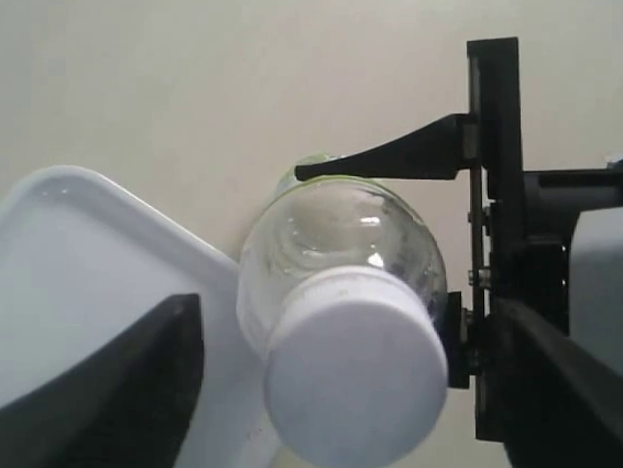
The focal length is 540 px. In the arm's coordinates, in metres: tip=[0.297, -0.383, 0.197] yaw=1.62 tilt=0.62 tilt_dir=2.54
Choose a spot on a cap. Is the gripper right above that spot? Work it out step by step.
Cap: at (357, 369)
Where the gripper would land: (353, 337)
Error right in the image: about -0.005 m
Error up in the image: about -0.004 m
Image right, in the arm's axes = (cos(yaw), sin(yaw)) = (cos(1.62), sin(1.62)) = (-0.049, 0.999)
Image up, in the arm's axes = (-sin(yaw), cos(yaw)) = (-0.999, -0.049)
Move = error right * image right + error up * image up = -0.005 * (-0.049, 0.999) + (-0.004) * (-0.999, -0.049) = (0.004, -0.005) m
Goal = tip + move = (0.297, -0.383) + (0.004, -0.005) = (0.301, -0.388) m
Distance to move = sqrt(0.004^2 + (-0.005)^2) = 0.006 m
Lined up (within 0.02 m)? 0.006 < 0.02, so yes
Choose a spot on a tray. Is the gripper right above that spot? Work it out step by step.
Tray: at (74, 251)
Where the gripper would land: (353, 337)
Error right in the image: about -0.068 m
Error up in the image: about 0.021 m
Image right, in the arm's axes = (cos(yaw), sin(yaw)) = (cos(1.62), sin(1.62)) = (-0.049, 0.999)
Image up, in the arm's axes = (-sin(yaw), cos(yaw)) = (-0.999, -0.049)
Move = error right * image right + error up * image up = -0.068 * (-0.049, 0.999) + 0.021 * (-0.999, -0.049) = (-0.018, -0.069) m
Goal = tip + move = (0.297, -0.383) + (-0.018, -0.069) = (0.279, -0.452) m
Distance to move = sqrt((-0.018)^2 + (-0.069)^2) = 0.071 m
Lined up (within 0.02 m)? 0.071 >= 0.02, so no
